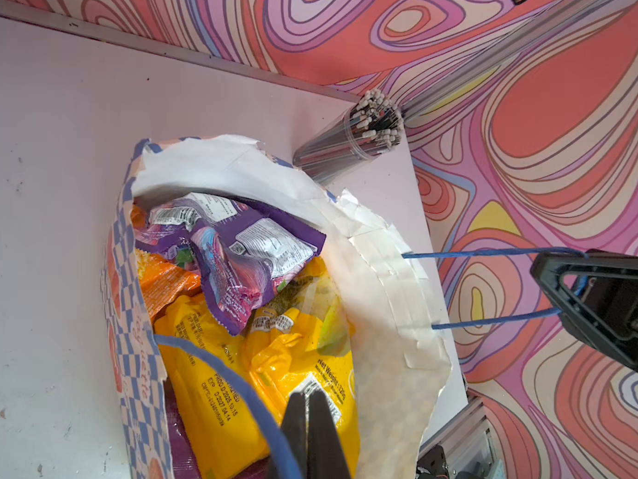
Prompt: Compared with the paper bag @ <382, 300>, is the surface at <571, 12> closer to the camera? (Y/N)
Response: N.

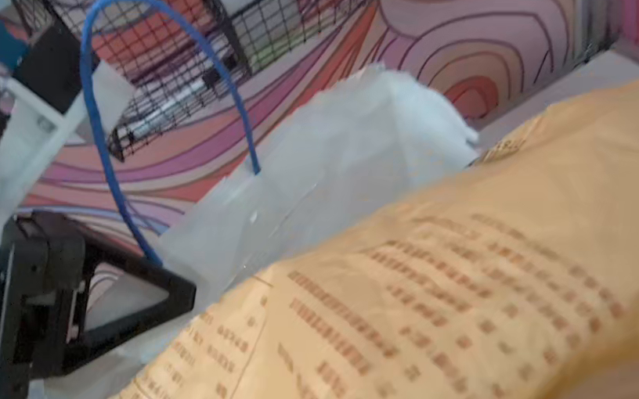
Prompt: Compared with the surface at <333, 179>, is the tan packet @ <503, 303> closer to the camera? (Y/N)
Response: Y.

